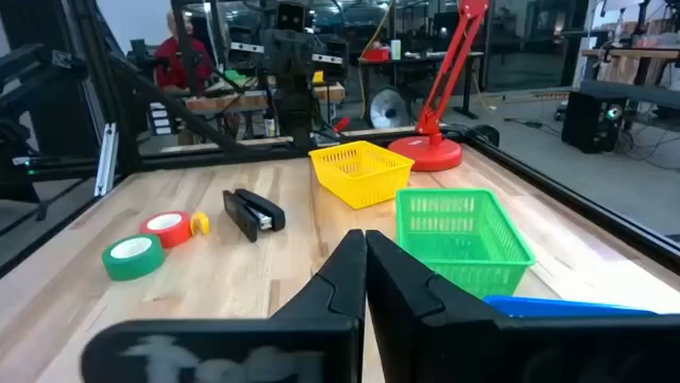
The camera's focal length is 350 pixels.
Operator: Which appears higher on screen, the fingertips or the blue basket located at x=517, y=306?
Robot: the fingertips
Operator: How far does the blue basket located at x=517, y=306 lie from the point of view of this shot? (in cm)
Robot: approx. 25.9 cm
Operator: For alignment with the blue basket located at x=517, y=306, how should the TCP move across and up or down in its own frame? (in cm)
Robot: right: 12.5 cm, down: 11.7 cm
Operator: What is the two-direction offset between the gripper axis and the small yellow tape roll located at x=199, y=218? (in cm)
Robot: left: 20.1 cm, down: 14.6 cm
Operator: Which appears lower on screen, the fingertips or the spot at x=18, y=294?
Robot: the spot at x=18, y=294
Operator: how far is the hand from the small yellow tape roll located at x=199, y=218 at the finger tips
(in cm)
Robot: approx. 41.7 cm
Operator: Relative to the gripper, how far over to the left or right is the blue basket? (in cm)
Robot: right: 12.5 cm
